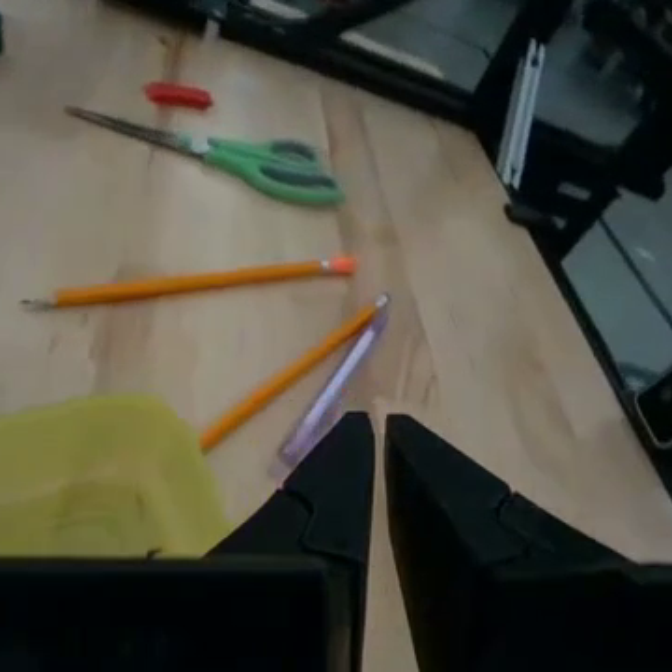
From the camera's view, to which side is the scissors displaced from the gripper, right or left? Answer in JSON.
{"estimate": "left"}
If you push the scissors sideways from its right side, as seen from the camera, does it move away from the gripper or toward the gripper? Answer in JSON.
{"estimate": "away from the gripper"}
